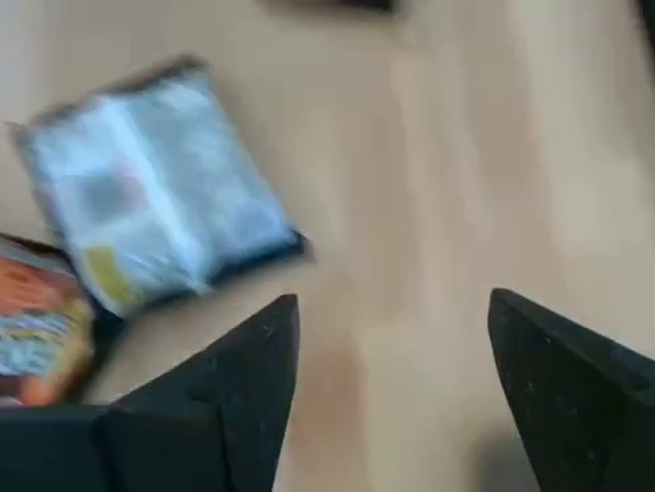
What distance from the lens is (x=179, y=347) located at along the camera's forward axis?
0.262 meters

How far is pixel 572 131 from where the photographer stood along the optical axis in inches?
11.67

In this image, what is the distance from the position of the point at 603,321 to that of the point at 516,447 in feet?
0.313

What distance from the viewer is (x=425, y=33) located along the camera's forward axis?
1.017ft

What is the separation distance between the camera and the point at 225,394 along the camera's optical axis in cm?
6.2

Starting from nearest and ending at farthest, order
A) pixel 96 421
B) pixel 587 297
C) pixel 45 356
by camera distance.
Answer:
1. pixel 96 421
2. pixel 45 356
3. pixel 587 297

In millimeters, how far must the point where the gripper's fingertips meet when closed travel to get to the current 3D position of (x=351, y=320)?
161

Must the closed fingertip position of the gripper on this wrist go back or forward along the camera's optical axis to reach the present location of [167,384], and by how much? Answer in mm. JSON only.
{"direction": "back", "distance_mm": 43}

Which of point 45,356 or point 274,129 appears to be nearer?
point 45,356

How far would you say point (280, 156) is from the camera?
288 millimetres

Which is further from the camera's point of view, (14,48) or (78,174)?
(14,48)

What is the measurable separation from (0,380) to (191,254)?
0.369 ft

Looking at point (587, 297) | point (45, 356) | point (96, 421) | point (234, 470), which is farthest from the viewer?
point (587, 297)

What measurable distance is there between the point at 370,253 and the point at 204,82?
150mm

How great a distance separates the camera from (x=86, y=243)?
233 millimetres

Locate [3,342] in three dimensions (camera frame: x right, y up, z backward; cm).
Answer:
(-16.5, -4.9, -23.1)

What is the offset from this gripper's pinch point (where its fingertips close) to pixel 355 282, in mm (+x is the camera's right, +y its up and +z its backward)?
(3, -4, -164)

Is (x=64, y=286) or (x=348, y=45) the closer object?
(x=64, y=286)

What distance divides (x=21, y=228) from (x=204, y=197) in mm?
123

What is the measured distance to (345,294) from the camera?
0.271 meters

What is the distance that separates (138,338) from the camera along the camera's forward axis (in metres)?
0.263

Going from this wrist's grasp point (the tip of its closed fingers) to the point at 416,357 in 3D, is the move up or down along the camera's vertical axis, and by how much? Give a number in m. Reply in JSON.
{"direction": "down", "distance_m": 0.048}

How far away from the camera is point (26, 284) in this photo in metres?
0.242

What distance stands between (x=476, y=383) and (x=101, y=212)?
9.12 inches

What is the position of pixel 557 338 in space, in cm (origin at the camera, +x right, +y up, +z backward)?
(4.1, -1.7, -7.8)

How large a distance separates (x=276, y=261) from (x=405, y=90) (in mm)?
146

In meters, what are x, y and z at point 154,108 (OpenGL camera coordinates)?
(-0.099, 0.079, -0.258)
